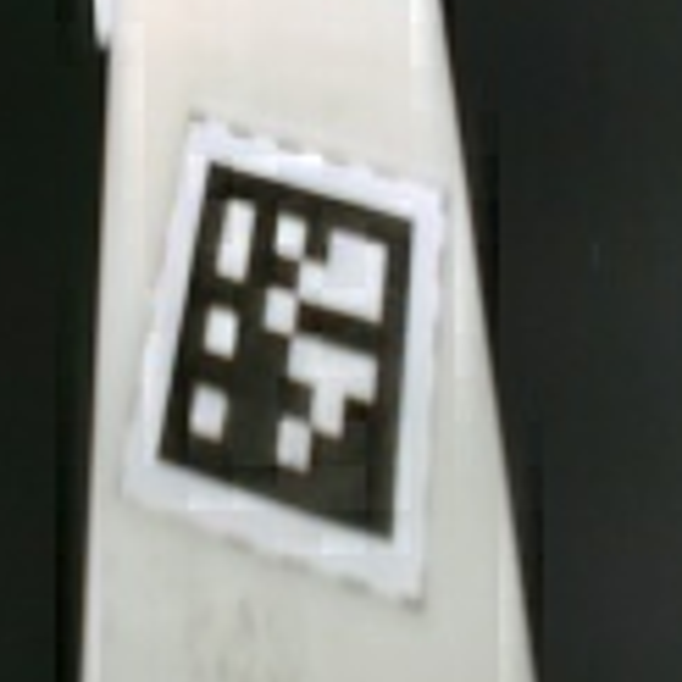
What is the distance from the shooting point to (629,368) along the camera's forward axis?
0.656ft

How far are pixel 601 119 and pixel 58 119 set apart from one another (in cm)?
13.7

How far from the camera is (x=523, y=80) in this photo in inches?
8.80

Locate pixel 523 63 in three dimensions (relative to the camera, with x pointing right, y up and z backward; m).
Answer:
(0.045, 0.039, -0.225)

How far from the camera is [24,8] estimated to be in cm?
23.8

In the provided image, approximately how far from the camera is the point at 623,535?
0.189 meters

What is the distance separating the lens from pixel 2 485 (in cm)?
19.6

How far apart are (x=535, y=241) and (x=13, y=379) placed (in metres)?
0.124

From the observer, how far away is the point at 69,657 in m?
0.183

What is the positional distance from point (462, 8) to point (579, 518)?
82 mm

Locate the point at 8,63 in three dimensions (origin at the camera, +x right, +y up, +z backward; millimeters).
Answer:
(-91, 43, -233)

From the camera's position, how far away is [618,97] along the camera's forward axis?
0.727ft

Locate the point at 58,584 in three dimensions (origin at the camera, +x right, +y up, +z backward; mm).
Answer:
(-62, -30, -188)

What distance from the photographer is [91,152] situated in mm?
222

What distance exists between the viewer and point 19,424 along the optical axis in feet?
0.656

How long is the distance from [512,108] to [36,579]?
130mm
